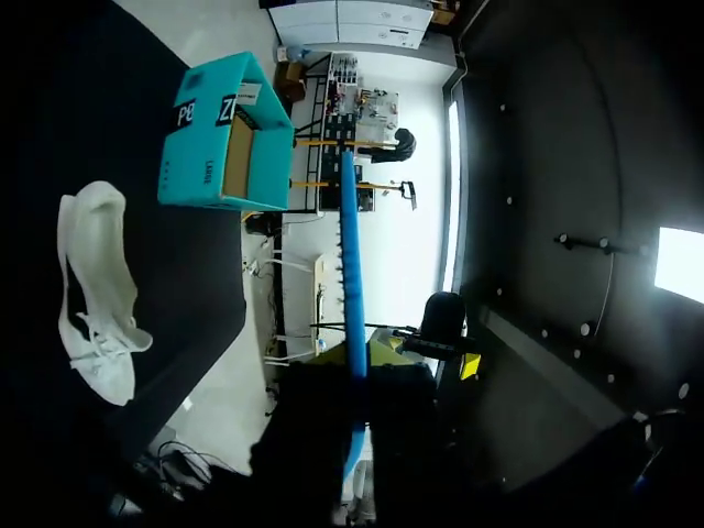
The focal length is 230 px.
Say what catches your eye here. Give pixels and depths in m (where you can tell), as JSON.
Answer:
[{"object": "shoebox", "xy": [227, 138], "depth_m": 0.281}, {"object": "insole", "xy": [349, 276]}, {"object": "sneaker", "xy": [97, 292]}]

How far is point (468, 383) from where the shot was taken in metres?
3.422

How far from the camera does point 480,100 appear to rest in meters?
2.692

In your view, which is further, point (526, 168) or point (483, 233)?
point (483, 233)

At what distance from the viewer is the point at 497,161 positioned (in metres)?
2.863

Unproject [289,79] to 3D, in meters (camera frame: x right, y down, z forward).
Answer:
(-0.854, -2.256, 2.192)

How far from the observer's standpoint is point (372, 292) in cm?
333.2

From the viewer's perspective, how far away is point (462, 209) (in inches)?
113.69

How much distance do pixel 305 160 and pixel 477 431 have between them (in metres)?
5.335

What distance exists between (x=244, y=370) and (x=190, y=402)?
1.038m

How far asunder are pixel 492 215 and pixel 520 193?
590 mm

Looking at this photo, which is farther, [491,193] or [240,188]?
[491,193]

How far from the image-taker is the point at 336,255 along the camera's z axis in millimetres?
3250

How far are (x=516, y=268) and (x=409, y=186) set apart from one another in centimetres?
193.9

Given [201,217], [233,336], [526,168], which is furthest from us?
[526,168]

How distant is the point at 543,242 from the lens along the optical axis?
2.196 m

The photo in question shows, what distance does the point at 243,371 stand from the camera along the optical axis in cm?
207.7

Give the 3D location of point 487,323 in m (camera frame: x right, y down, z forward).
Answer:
(1.879, 0.944, 2.873)
